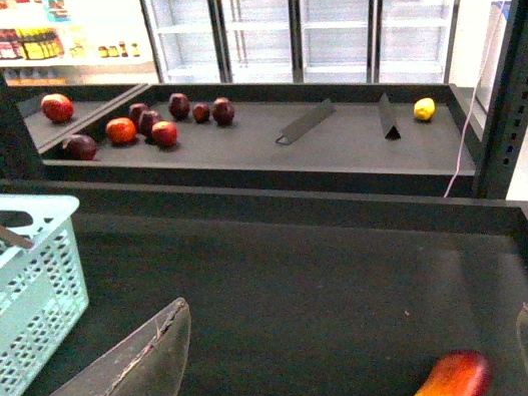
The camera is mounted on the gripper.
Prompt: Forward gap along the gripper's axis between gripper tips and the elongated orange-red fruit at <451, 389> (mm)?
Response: 228

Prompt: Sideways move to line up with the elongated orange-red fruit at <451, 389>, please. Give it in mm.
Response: 142 to the right

